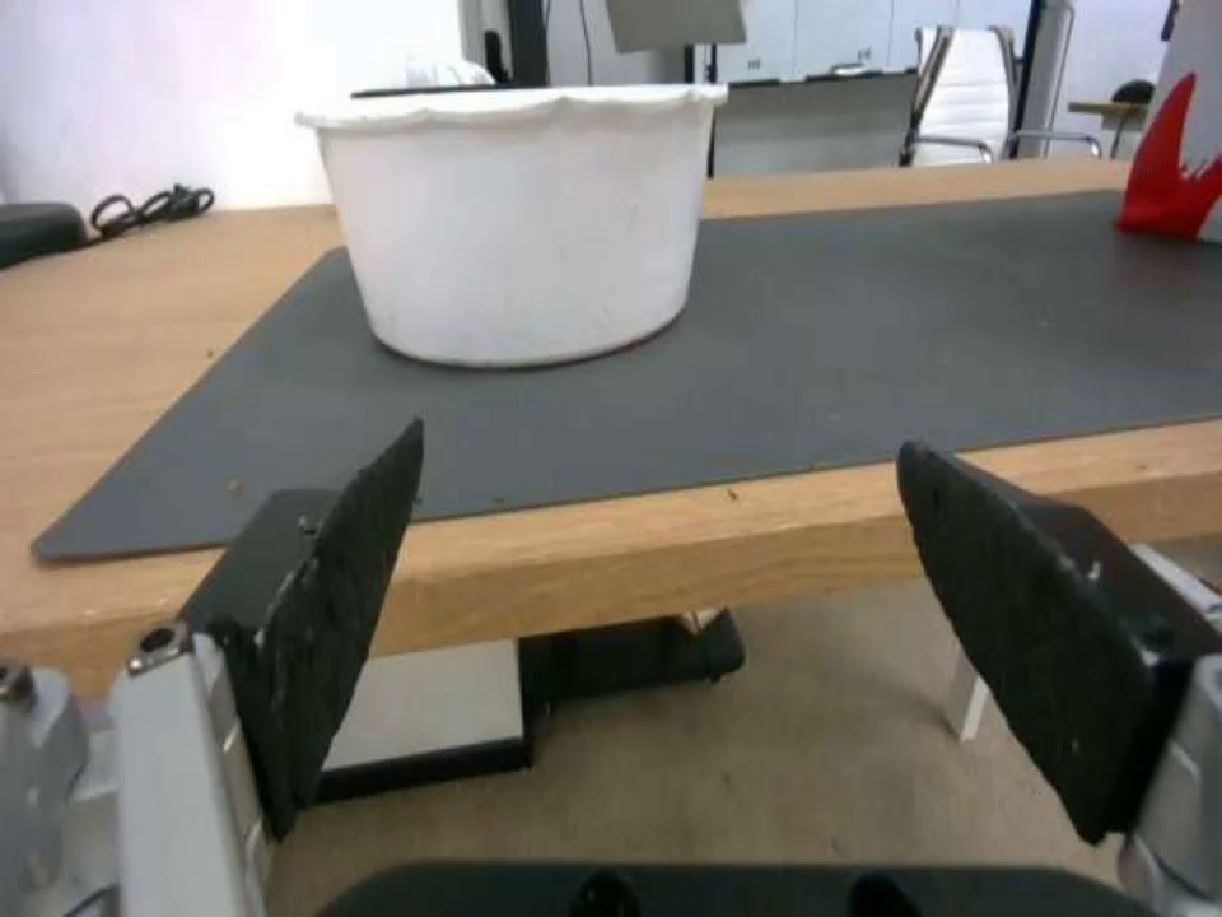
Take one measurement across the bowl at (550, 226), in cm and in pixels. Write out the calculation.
True span ~ 18.4 cm
Edges: (342, 229), (698, 224)
Apparent span = sqrt((698 - 342)**2 + (229 - 224)**2) = 356 px
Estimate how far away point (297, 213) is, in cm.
71.9
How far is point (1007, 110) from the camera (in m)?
2.445
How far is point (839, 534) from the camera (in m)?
0.212
